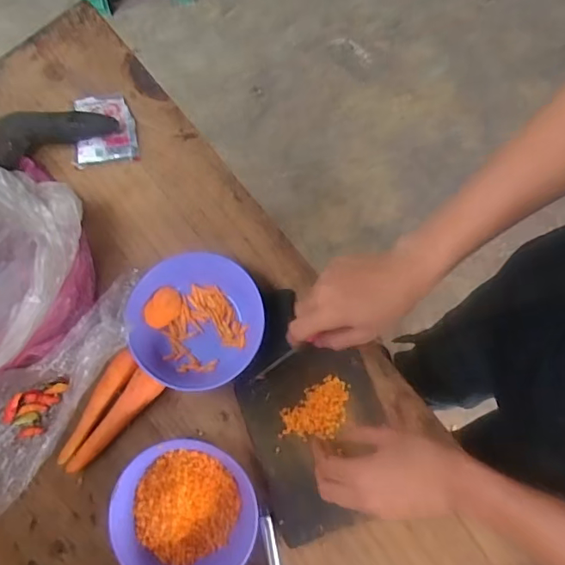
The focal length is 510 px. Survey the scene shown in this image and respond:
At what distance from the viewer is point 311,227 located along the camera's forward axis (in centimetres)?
155.5

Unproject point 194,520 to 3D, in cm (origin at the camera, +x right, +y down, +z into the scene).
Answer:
(-9.2, 24.8, 51.1)

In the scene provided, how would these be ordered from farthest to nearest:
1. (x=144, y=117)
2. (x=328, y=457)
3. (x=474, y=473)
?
(x=144, y=117), (x=328, y=457), (x=474, y=473)

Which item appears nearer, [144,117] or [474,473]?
[474,473]

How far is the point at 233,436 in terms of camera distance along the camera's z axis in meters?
0.554

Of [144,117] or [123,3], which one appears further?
[123,3]

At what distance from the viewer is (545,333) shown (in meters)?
0.434

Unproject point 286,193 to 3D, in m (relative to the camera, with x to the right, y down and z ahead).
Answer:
(0.009, -0.268, 1.602)

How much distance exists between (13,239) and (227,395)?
12.65 inches

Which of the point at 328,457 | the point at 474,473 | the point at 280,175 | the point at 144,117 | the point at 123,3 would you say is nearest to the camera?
the point at 474,473

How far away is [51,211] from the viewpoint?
21.94 inches

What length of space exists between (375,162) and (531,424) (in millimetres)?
1308

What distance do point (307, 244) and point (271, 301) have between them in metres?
0.981

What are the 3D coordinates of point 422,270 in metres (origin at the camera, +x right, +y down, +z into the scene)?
(0.126, -0.010, 0.474)

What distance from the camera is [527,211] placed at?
1.478ft

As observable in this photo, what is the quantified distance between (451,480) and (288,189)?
127.2 cm

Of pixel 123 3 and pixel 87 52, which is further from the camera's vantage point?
pixel 123 3

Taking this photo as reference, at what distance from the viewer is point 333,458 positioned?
1.503 feet

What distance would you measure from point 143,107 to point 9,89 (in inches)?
8.16

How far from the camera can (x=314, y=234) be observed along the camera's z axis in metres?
1.550

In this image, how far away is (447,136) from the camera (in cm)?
173.5

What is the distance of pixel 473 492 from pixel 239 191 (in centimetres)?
41.9

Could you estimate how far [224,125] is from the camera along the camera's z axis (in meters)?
1.732
